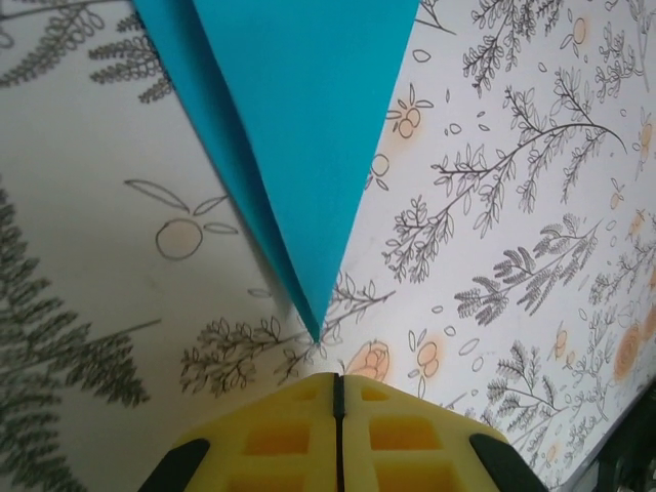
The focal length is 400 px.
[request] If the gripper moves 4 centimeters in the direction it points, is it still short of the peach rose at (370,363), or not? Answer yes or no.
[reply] no
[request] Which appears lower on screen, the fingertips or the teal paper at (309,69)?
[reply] the fingertips
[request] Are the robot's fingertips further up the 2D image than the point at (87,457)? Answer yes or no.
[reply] yes
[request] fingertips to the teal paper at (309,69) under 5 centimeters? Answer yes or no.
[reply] no
